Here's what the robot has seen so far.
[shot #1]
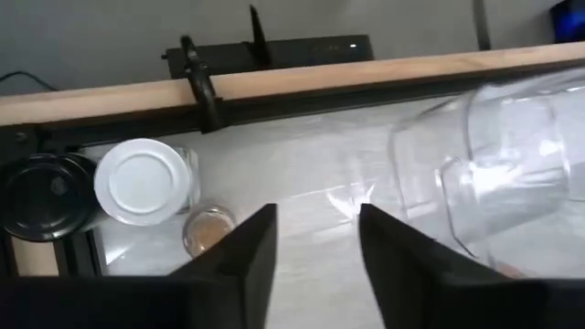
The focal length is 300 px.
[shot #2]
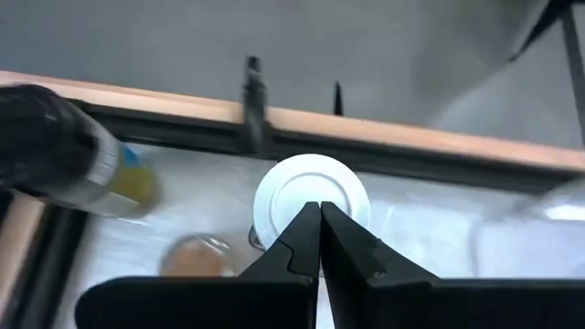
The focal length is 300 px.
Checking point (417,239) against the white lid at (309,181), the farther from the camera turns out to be point (417,239).
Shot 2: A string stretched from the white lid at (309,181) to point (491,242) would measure 0.172 m.
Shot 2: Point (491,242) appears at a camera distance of 0.208 m.
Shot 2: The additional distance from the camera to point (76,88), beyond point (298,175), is 0.093 m.
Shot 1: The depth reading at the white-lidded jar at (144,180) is 0.144 m.
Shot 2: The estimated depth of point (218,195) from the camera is 0.208 m.
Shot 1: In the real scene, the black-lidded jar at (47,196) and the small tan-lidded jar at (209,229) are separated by 0.119 m, point to point.
